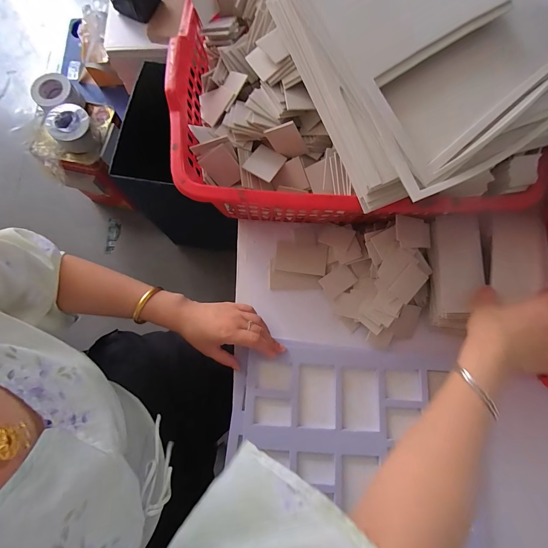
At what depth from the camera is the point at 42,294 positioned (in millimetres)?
367

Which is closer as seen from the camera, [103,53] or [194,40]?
[194,40]

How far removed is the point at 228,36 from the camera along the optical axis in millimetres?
431

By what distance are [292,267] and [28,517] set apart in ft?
1.324

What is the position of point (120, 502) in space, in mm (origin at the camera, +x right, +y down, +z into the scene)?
(-129, 192, 248)

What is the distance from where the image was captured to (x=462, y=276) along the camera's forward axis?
16.85 inches

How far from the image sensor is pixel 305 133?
0.410 metres

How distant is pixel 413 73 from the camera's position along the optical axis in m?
0.300

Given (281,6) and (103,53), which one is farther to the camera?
(103,53)

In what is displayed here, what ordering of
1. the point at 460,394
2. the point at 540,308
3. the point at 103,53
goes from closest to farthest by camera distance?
the point at 460,394
the point at 540,308
the point at 103,53

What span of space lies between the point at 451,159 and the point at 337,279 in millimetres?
242

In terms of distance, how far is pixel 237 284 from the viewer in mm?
500

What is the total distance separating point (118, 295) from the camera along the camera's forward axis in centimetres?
41.3

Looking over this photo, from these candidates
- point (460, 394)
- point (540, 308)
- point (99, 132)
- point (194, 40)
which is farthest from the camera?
point (99, 132)

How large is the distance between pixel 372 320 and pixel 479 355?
6.42 inches

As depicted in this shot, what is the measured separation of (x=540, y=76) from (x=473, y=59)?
0.228 ft

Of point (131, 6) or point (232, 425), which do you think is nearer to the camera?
point (232, 425)

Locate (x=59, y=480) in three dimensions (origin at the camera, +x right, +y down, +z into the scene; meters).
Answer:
(-0.153, 0.147, 0.210)

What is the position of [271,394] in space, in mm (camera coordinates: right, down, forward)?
(-3, 183, 446)

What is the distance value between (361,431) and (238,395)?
18.8 cm

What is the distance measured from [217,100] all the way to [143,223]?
101.8 cm

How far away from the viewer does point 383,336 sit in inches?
18.30

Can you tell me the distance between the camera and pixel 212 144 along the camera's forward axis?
15.24 inches
